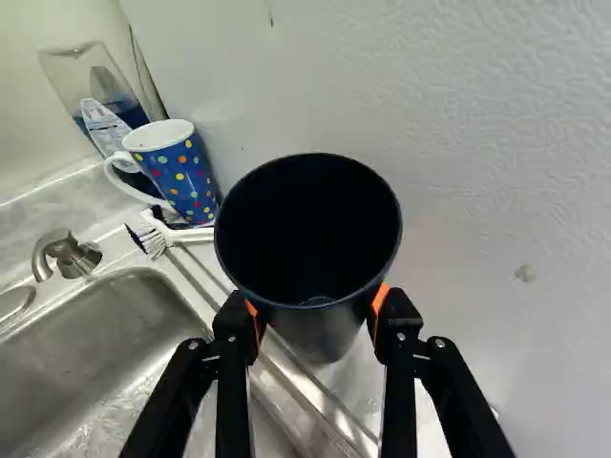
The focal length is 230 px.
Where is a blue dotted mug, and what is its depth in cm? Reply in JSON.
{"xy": [164, 148], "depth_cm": 27.7}
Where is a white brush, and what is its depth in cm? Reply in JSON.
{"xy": [149, 233], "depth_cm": 31.5}
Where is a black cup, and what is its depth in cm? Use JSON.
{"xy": [308, 224], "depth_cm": 15.4}
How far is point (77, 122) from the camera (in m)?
0.30
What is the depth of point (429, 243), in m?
0.16
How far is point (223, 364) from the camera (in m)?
0.11
